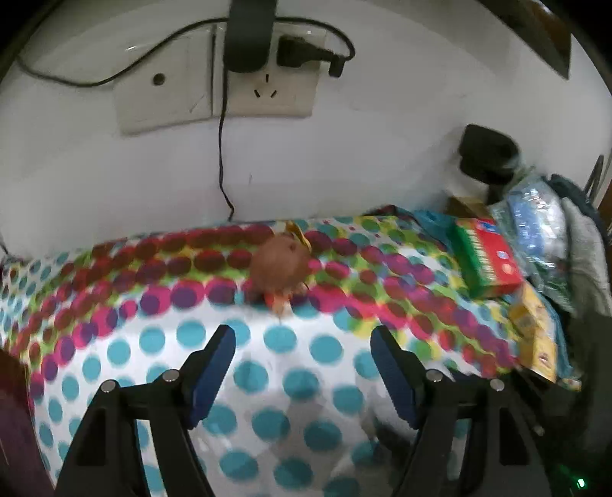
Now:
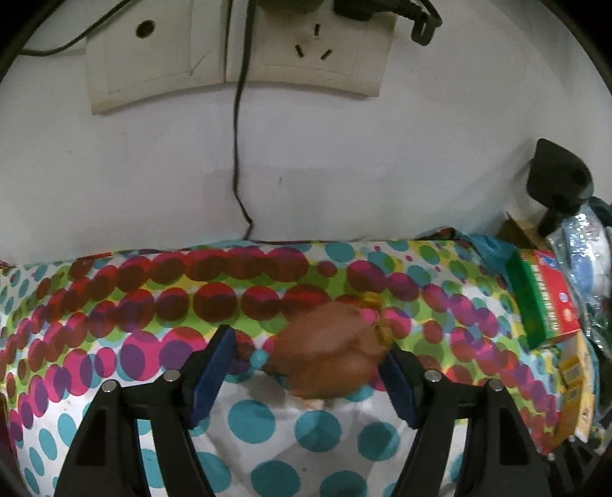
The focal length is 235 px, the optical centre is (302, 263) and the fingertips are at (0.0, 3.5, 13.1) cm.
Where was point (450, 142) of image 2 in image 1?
[377, 138]
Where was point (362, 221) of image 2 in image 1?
[313, 202]
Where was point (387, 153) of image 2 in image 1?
[325, 152]
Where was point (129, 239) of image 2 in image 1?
[144, 224]
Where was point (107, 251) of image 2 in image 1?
[124, 236]
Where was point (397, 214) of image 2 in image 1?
[340, 196]
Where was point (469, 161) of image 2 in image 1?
[397, 151]
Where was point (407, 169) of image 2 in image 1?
[343, 163]
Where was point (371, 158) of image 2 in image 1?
[313, 157]
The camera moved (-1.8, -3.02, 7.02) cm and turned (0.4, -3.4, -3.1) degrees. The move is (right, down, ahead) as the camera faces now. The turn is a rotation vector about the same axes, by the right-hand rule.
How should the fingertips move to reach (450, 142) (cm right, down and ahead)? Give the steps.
Match in image 1: (377, 138)
Lens distortion: too large to triangulate
Depth ≈ 13.6 cm
Right of the camera ≈ 11.3 cm
Down from the camera ≈ -9.3 cm
Offset = (right, down, depth) − fingertips = (11.3, -9.3, 13.6) − (0.0, 3.5, 13.1) = (11.3, -12.8, 0.5) cm
Between the fingers? no
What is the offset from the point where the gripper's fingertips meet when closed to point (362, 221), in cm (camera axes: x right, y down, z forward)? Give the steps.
Match in image 1: (313, 202)
Lens distortion: small
With the camera's turn undone = (313, 202) rotated by (-0.4, 3.4, 3.1) degrees = (330, 205)
Shift in x = 330 − 362 = -32 px
Pixels from centre = 330 − 302 = 28 px
Depth = (focal length × move right − pixels from centre × move ahead) / shift = (235 × (-1.8) − 28 × 7.02) / (-32) = (-423 − 196.56) / (-32) = -619.56 / (-32) = 19.4 cm
Right of the camera ≈ 5.2 cm
Down from the camera ≈ -3.7 cm
Offset = (right, down, depth) − fingertips = (5.2, -3.7, 19.4) − (0.0, 3.5, 13.1) = (5.2, -7.2, 6.3) cm
Between the fingers? no
